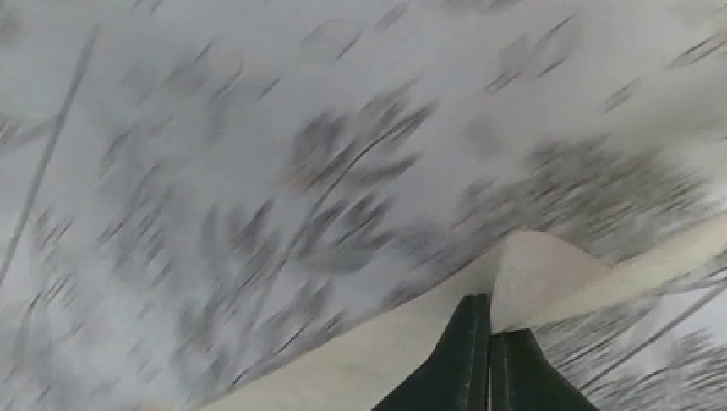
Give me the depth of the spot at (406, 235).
14.8 cm
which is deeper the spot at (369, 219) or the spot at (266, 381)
the spot at (266, 381)
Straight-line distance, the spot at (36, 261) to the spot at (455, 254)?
10.4 cm
